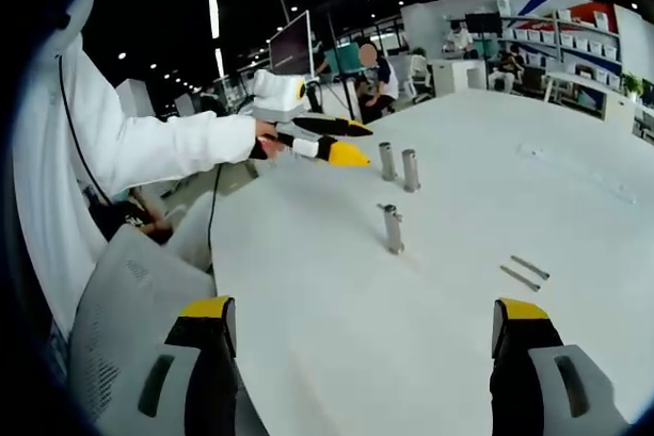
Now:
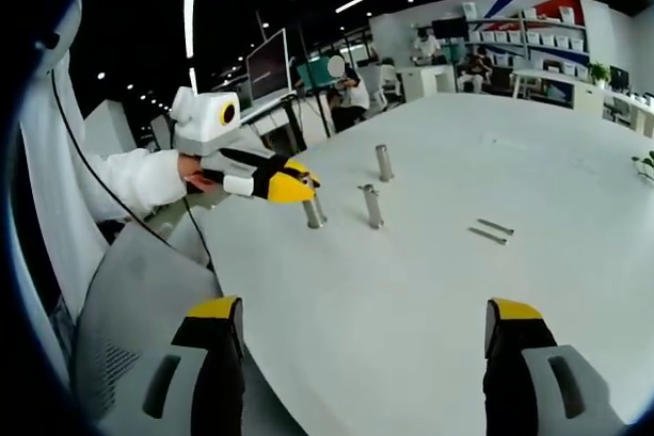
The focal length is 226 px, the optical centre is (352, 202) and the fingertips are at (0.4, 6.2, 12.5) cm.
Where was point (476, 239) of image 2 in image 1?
[508, 281]
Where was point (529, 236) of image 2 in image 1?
[564, 282]
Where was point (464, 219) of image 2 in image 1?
[495, 253]
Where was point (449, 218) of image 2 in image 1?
[478, 247]
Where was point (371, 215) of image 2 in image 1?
[391, 239]
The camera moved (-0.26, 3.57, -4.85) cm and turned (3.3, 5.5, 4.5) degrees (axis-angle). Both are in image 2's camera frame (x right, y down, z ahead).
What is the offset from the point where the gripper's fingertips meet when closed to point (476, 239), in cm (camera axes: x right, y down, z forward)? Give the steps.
Match in image 1: (508, 281)
Lens distortion: too large to triangulate
Estimated depth ≈ 24.0 cm
Right of the camera ≈ 14.8 cm
Down from the camera ≈ 4.5 cm
Offset = (right, down, depth) − fingertips = (14.8, 4.5, 24.0) − (0.4, 6.2, 12.5) = (14.4, -1.7, 11.5) cm
Between the fingers? no
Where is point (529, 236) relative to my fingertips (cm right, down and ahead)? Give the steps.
Match in image 1: (564, 282)
Lens distortion: too large to triangulate
Estimated depth ≈ 21.3 cm
Right of the camera ≈ 21.7 cm
Down from the camera ≈ 4.2 cm
Offset = (right, down, depth) − fingertips = (21.7, 4.2, 21.3) − (0.4, 6.2, 12.5) = (21.3, -2.0, 8.8) cm
Between the fingers? no
